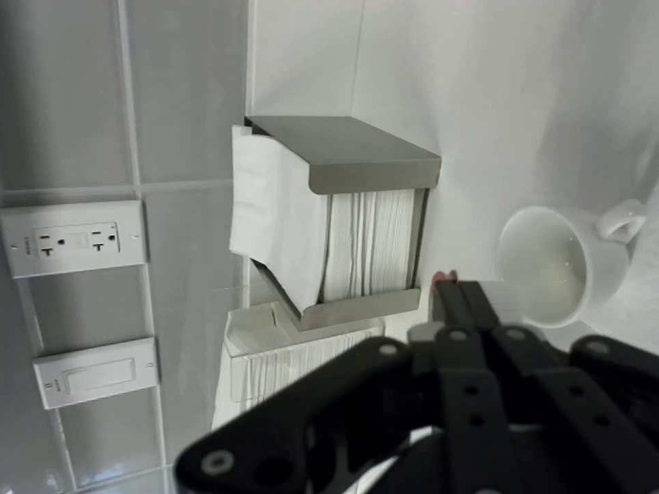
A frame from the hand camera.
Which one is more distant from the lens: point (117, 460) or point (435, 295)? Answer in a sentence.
In this photo, of point (117, 460) and point (435, 295), the more distant one is point (117, 460).
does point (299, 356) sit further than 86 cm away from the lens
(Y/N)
N
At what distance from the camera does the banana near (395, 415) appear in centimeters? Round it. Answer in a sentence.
I can't answer that: there isn't a banana in the photo.
